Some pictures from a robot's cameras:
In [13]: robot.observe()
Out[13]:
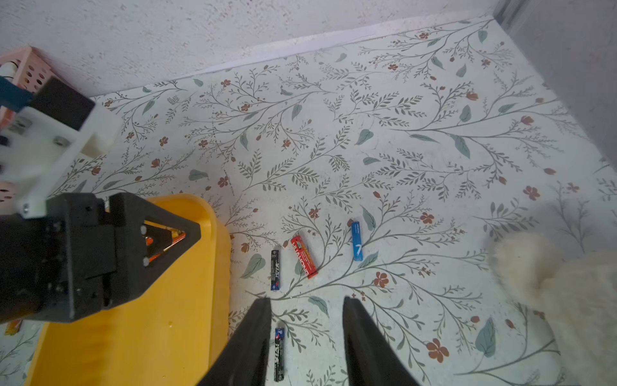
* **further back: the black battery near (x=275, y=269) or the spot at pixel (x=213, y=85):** the spot at pixel (x=213, y=85)
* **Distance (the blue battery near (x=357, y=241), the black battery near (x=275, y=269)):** 100 mm
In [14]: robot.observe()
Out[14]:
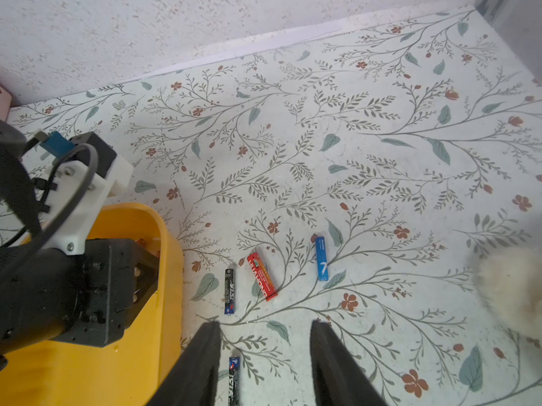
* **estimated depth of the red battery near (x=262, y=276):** 245 mm
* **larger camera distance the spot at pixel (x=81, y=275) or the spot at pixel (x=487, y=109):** the spot at pixel (x=487, y=109)
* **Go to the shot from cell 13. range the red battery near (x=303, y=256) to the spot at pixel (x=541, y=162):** 319 mm
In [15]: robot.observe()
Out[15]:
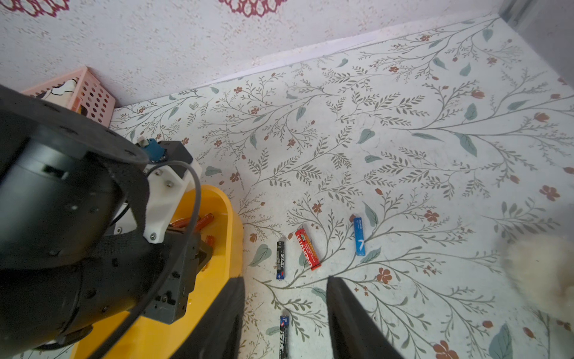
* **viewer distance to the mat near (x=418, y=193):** 259 mm
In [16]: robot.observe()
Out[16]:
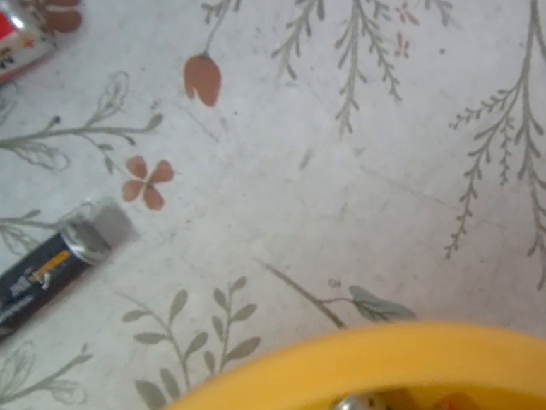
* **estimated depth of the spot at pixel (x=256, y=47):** 127 mm
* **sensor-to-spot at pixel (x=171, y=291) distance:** 124 mm
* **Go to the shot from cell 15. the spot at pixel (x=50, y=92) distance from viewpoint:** 422 mm
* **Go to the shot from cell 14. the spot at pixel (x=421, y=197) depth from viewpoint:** 273 mm
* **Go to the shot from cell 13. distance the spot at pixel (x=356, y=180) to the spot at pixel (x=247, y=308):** 200 mm
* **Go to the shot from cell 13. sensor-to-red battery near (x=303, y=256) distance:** 251 mm
